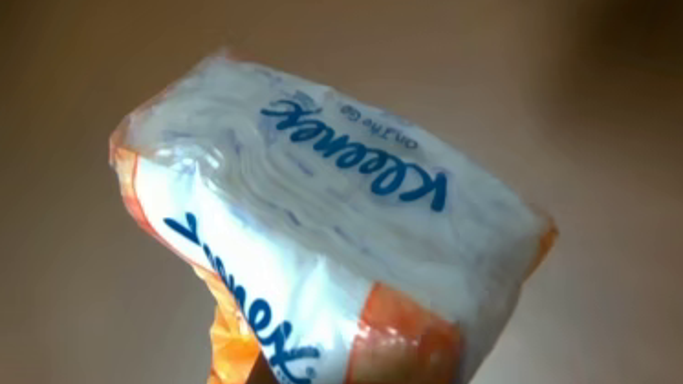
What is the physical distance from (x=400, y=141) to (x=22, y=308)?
1.093ft

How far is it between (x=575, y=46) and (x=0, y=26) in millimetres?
292

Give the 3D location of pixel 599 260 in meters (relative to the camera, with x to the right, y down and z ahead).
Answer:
(0.079, 0.021, 0.185)

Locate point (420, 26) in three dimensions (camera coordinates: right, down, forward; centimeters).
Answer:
(2.7, -5.6, 19.9)

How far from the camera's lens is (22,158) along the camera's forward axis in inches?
12.66

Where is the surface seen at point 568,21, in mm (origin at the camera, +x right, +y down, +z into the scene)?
(68, -52, 176)

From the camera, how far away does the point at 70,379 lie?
13.16 inches

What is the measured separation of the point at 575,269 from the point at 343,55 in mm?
107

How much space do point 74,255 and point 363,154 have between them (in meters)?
0.28

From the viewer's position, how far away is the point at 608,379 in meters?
0.19

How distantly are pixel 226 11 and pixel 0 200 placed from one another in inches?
7.73

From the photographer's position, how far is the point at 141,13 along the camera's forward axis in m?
0.26

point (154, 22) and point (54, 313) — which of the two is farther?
point (54, 313)

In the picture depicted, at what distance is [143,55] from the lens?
0.26m

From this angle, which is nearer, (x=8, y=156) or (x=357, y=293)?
(x=357, y=293)

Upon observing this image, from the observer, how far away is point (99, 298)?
309mm

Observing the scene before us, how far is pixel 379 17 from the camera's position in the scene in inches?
8.07

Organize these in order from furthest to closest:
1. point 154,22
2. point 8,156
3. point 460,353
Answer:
1. point 8,156
2. point 154,22
3. point 460,353

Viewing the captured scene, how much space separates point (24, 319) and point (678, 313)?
33.1 cm

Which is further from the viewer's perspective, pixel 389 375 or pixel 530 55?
pixel 530 55

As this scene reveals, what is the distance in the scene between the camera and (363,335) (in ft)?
0.21

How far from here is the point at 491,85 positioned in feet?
0.63

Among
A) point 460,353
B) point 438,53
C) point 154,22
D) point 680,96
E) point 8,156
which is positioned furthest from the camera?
point 8,156
